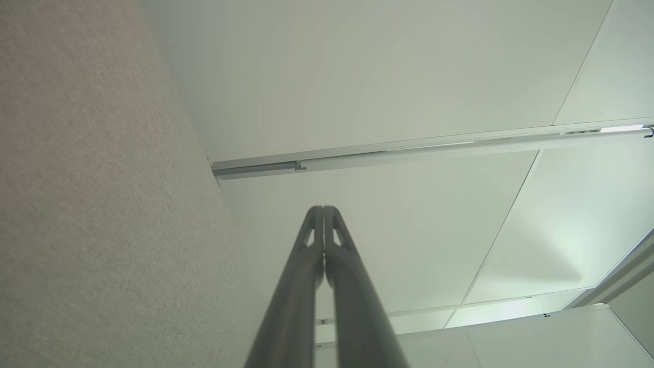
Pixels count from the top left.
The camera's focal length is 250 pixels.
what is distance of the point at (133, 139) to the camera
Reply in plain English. 19.9 centimetres.
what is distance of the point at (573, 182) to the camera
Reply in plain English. 75.0 centimetres.
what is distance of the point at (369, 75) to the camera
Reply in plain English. 54.7 centimetres.
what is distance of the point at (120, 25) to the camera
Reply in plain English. 19.8 centimetres.
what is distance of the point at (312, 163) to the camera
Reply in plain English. 68.1 centimetres.
